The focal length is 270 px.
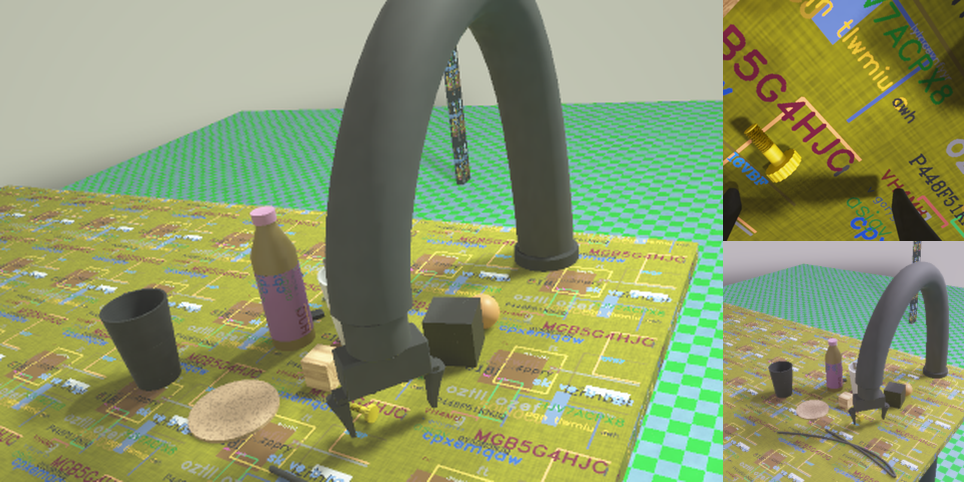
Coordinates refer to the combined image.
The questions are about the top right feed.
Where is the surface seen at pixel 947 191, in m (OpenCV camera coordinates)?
(0.061, 0.042, 0.163)

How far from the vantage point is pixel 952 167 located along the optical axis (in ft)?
0.512

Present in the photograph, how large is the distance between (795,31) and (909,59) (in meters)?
0.055

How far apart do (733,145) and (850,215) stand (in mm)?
81

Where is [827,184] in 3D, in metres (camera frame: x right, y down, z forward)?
(-0.010, 0.037, 0.160)

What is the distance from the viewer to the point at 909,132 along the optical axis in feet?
0.481

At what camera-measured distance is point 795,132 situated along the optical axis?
146mm

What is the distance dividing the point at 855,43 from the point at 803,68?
27 millimetres

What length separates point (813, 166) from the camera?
0.507 ft

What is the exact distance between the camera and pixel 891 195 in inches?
6.43

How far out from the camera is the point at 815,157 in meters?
0.152

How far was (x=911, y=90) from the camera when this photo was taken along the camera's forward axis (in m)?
0.137

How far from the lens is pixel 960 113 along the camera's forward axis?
14.3 centimetres
